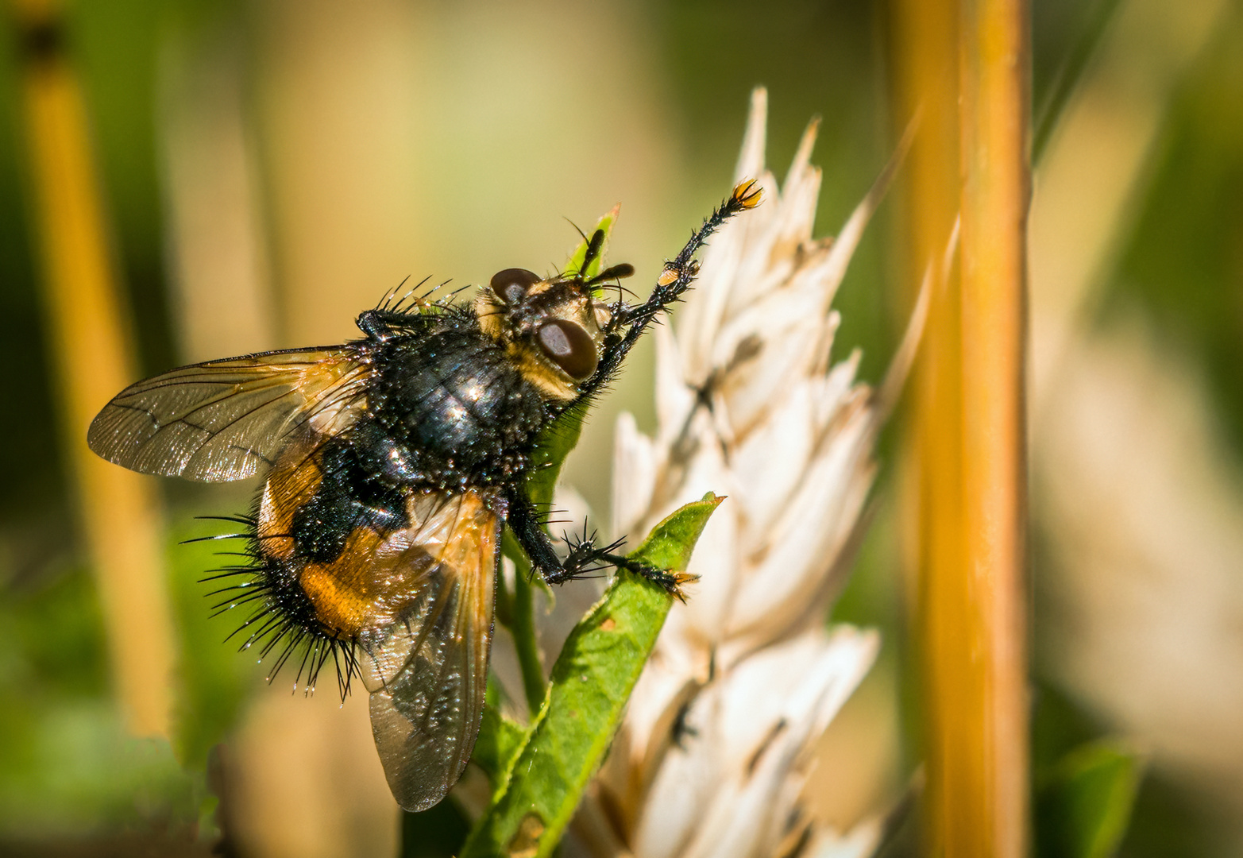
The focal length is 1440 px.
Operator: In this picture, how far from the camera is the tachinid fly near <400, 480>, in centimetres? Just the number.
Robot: 3.7
